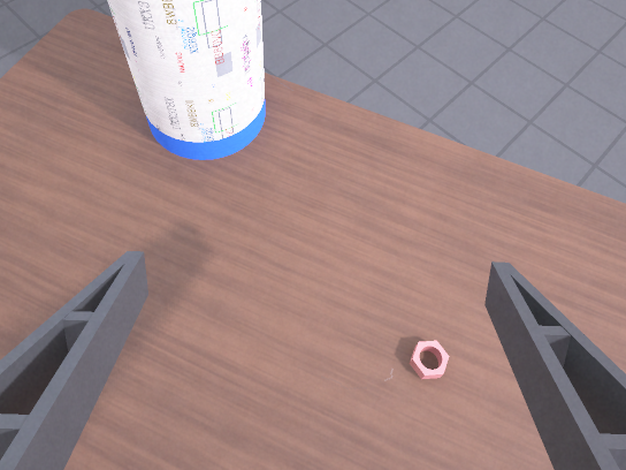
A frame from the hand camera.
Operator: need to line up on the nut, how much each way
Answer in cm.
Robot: right 4.7 centimetres; down 7.4 centimetres
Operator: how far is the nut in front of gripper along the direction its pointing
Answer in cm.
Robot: 5.9 centimetres
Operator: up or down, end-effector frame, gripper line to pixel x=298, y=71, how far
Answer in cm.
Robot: up 1.0 centimetres
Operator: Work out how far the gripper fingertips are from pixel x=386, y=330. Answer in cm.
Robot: 10.2 centimetres
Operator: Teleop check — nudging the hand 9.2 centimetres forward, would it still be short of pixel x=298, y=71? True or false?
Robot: true
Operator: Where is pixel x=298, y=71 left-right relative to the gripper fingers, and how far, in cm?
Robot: left 1.3 centimetres
